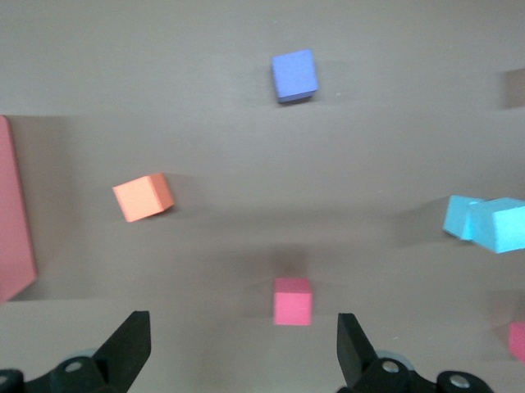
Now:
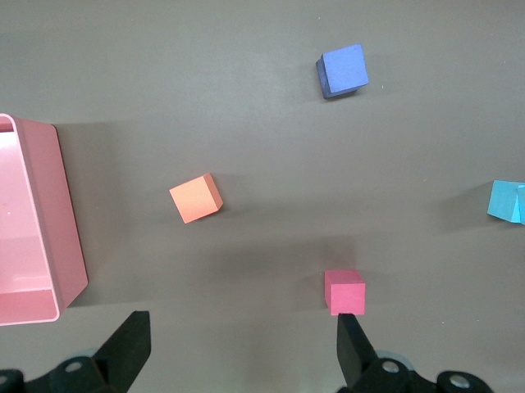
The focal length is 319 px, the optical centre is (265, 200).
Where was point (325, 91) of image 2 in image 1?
[276, 95]
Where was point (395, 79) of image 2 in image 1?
[351, 87]
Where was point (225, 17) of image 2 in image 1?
[180, 17]
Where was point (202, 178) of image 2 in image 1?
[148, 177]
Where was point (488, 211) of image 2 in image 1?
[443, 227]
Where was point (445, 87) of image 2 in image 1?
[402, 97]
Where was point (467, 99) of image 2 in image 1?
[425, 111]
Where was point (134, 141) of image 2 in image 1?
[86, 136]
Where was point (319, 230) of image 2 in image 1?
[270, 236]
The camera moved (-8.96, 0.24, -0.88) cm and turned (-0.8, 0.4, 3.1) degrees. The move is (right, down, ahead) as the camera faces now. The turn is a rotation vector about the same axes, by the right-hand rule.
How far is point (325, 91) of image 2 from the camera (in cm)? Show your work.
In image 1: (276, 95)
Lens distortion: small
Corrected for the turn = (276, 95) rotated by (0.8, -0.4, -3.1) degrees = (268, 90)
Parallax in x = 268 - 325 = -57 px
Pixels from centre = 268 - 265 = 3 px
Depth = (focal length × move right - pixels from centre × move ahead) / parallax = (319 × (-8.96) - 3 × (-0.88)) / (-57) = (-2858.24 - (-2.64)) / (-57) = -2855.6 / (-57) = 50.1 cm
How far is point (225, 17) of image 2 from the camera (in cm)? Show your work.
In image 1: (180, 17)
Lens distortion: small
Corrected for the turn = (180, 17) rotated by (0.8, -0.4, -3.1) degrees = (167, 16)
Parallax in x = 167 - 225 = -58 px
Pixels from centre = 167 - 265 = -98 px
Depth = (focal length × move right - pixels from centre × move ahead) / parallax = (319 × (-8.96) - (-98) × (-0.88)) / (-58) = (-2858.24 - 86.24) / (-58) = -2944.48 / (-58) = 50.8 cm
